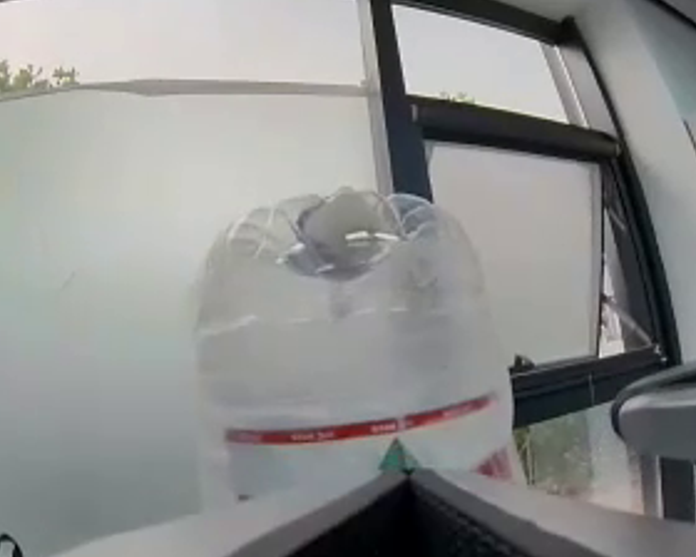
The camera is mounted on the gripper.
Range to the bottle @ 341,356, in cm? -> The bottle @ 341,356 sits about 21.7 centimeters away.
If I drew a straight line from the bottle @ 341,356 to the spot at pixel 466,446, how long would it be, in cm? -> Around 9.6 centimeters.
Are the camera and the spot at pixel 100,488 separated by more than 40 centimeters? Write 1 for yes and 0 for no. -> 1
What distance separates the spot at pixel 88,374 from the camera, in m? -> Somewhere near 0.781 meters.
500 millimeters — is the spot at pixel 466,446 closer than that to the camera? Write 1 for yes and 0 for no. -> 1
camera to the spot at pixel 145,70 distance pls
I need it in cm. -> Looks like 101.6 centimeters.
